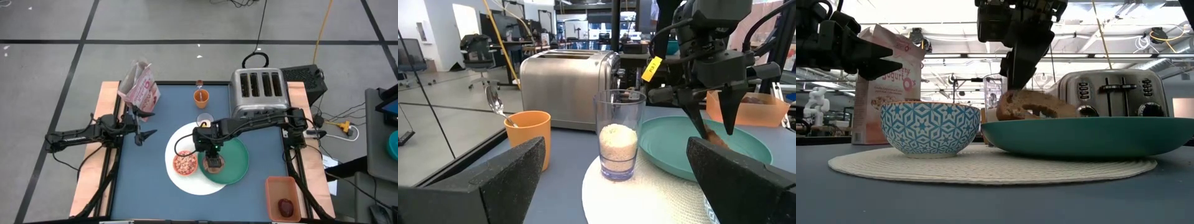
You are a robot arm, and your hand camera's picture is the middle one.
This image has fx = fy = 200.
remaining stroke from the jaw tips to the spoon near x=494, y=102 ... 24 cm
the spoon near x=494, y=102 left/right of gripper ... left
